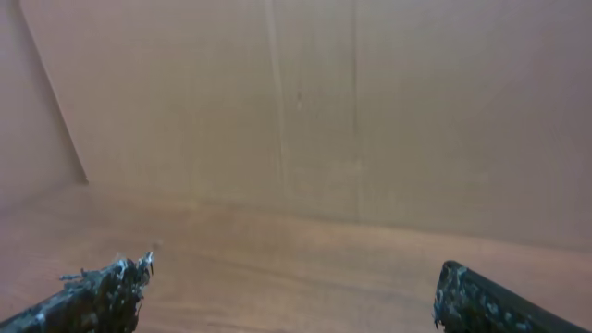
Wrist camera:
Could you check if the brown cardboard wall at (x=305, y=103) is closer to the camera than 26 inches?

yes

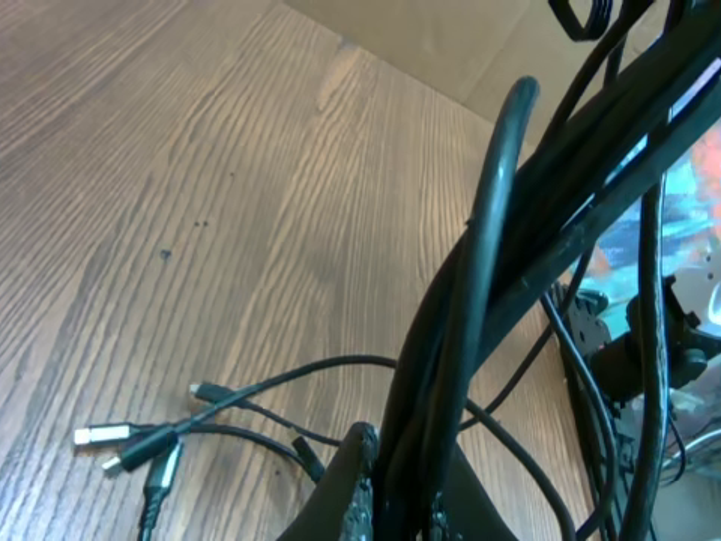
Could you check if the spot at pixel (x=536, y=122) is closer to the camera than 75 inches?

yes

